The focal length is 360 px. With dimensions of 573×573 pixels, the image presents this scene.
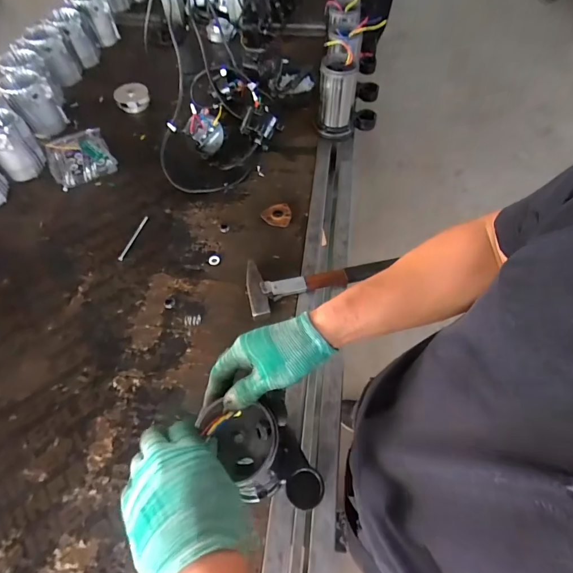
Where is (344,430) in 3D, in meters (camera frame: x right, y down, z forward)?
(0.214, 0.520, 1.325)

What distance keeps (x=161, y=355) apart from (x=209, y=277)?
0.183m

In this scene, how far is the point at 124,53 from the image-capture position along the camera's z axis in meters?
1.215

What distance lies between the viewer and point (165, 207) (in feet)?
2.846

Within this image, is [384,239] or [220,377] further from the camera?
[384,239]

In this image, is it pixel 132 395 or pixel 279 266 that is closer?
pixel 132 395

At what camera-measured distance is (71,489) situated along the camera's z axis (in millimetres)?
579

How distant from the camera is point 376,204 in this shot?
194.2cm

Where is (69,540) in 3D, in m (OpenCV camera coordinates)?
(-0.308, 0.361, 0.547)

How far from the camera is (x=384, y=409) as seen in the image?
387mm

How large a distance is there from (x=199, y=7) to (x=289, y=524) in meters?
1.659

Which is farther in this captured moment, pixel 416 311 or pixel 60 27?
pixel 60 27

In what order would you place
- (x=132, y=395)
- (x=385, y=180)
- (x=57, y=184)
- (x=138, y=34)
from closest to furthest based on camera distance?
(x=132, y=395) < (x=57, y=184) < (x=138, y=34) < (x=385, y=180)

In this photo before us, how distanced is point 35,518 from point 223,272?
1.596ft

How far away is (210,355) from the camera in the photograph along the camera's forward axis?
0.684 m

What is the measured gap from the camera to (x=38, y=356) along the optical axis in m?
0.692

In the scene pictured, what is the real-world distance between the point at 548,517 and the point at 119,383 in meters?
0.636

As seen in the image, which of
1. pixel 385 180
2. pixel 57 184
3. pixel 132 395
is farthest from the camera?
pixel 385 180

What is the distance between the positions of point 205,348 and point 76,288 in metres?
0.303

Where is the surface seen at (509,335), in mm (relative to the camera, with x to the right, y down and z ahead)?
(154, 34, 244)

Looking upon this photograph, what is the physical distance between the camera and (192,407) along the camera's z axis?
2.111ft

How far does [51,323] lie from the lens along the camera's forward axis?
2.368 ft

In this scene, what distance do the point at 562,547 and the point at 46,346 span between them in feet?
2.568
